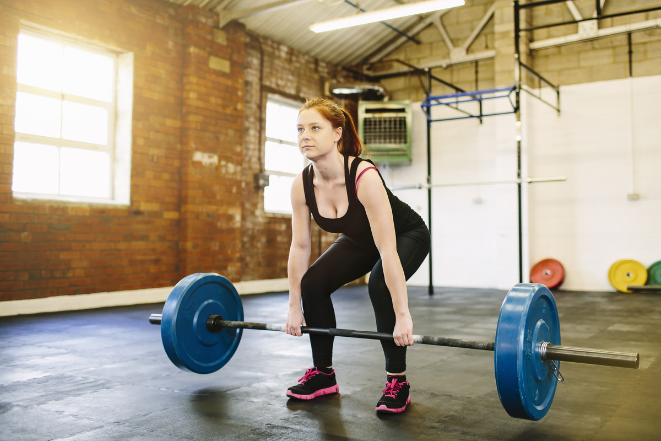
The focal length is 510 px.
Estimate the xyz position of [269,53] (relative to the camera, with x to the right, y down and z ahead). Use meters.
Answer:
(-0.84, -2.29, 7.06)

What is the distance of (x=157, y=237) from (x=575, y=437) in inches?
187

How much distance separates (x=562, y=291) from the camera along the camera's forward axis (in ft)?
22.8

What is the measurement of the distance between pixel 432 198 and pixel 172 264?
14.1ft

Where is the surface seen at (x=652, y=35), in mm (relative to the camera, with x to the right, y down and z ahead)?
(4274, -2453, 6812)

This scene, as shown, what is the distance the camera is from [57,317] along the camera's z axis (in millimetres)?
4238

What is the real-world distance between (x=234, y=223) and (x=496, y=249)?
3.78 m

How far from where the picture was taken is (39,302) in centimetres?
451

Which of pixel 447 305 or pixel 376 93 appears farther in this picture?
pixel 376 93

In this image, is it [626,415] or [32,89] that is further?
[32,89]

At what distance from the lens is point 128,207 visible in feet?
17.1

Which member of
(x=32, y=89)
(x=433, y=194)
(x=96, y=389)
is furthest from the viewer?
(x=433, y=194)

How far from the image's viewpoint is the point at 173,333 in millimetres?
2020

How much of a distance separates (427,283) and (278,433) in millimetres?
6911

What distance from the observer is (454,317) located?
4.39 metres

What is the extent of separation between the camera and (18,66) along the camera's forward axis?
4.57m

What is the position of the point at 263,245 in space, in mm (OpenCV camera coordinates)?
(-898, 336, 6883)

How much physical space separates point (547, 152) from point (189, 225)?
5.13 m

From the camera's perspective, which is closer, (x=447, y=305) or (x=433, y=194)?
(x=447, y=305)

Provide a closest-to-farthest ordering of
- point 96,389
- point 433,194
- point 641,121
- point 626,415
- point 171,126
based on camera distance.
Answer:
point 626,415, point 96,389, point 171,126, point 641,121, point 433,194

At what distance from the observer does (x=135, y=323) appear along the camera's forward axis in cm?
399

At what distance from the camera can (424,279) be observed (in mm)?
8320

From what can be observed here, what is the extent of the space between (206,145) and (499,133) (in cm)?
417
